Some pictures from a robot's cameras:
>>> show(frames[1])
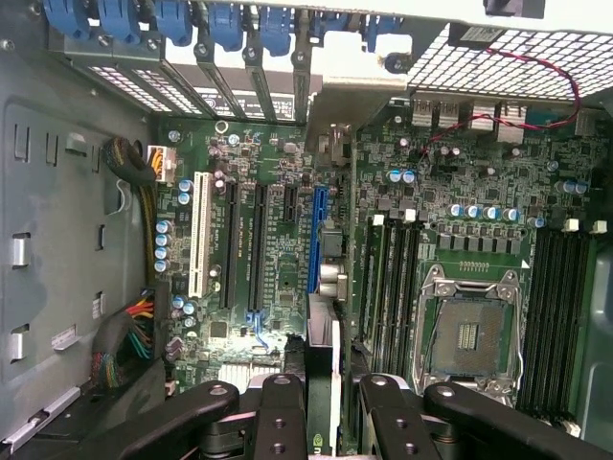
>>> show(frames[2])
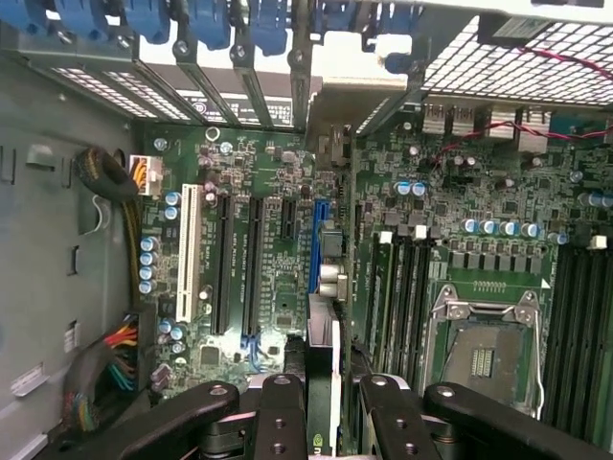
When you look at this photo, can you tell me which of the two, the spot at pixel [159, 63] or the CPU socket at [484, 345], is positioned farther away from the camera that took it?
CPU socket at [484, 345]
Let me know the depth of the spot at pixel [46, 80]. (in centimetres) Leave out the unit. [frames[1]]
15.6
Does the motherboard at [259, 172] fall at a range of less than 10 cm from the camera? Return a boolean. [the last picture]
False
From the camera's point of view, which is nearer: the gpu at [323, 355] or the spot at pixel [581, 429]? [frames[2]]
gpu at [323, 355]
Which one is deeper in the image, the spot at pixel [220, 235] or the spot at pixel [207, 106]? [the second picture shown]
spot at pixel [220, 235]
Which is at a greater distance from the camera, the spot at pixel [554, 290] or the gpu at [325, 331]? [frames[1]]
spot at pixel [554, 290]
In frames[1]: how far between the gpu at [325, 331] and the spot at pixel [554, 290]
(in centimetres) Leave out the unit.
22.4
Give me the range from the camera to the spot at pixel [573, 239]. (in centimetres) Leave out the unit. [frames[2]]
23.9
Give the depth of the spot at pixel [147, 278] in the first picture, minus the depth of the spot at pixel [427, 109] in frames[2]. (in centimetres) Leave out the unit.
4.9
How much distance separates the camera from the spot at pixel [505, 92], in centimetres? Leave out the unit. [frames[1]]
22.3
